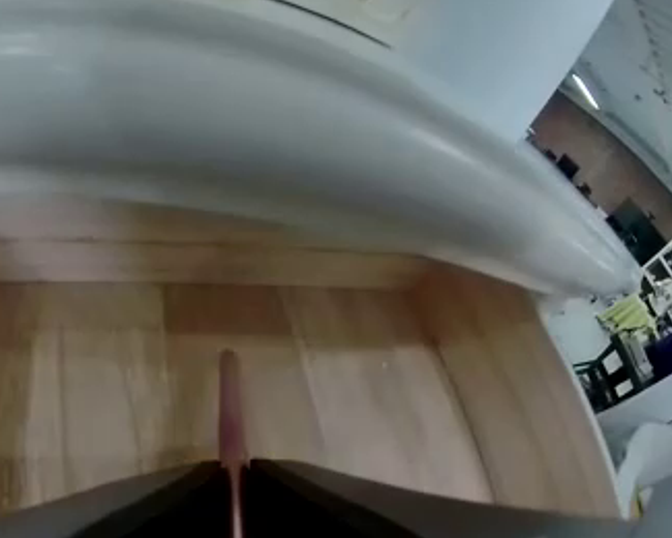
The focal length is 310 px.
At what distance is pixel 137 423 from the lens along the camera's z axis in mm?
102

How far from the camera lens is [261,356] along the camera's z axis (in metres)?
0.161

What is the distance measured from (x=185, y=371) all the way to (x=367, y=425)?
0.108 metres

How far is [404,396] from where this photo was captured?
201 mm

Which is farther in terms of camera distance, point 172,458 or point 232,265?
point 232,265

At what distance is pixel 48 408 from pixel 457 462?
23.9 centimetres

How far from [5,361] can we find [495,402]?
0.289m

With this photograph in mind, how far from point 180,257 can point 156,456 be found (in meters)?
0.099

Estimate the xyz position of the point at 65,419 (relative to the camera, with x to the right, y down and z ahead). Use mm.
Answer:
(-107, 60, 84)

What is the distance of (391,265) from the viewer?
0.233 m

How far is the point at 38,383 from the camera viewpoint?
8.5 cm

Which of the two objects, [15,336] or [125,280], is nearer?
[15,336]

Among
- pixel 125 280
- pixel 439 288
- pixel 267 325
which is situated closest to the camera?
pixel 125 280

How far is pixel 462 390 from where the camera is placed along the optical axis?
0.230 meters

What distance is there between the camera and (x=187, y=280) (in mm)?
163

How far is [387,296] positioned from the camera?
0.260m

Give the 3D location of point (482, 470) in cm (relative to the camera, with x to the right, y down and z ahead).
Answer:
(11.1, 13.2, 19.6)
